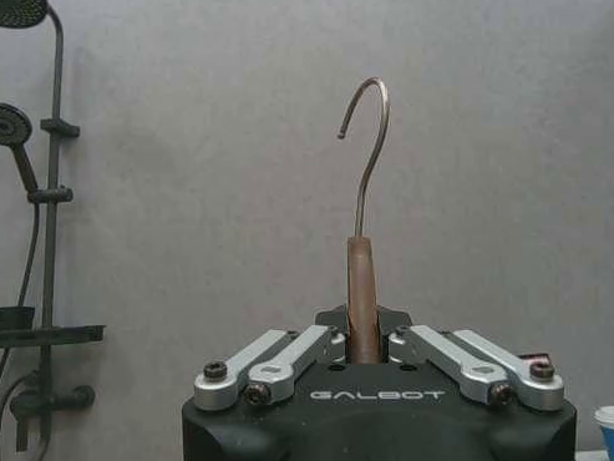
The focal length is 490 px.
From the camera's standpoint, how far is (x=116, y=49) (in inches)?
56.69

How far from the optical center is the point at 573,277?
1.25 m

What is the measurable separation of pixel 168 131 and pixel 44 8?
1.349 feet

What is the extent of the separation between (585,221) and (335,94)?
0.77m

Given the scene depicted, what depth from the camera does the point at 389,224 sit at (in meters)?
1.31

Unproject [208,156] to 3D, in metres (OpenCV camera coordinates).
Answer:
(-0.273, -0.209, 1.374)

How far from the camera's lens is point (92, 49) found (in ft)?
4.74

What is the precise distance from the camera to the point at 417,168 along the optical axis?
52.10 inches

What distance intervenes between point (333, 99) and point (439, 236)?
0.48 meters

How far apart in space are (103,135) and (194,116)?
0.26 m

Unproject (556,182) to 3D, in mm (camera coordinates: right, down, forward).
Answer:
(683, -132, 1288)

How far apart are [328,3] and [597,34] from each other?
2.595ft

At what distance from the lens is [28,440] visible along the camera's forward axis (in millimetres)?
1294

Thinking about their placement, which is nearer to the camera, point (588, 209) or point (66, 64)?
point (588, 209)

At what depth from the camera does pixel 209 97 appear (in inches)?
54.98

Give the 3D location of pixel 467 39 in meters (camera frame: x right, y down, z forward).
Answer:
(0.466, -0.556, 1.361)

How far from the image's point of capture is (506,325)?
125.1 cm

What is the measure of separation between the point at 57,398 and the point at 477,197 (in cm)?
120.0

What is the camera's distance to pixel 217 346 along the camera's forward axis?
4.276ft
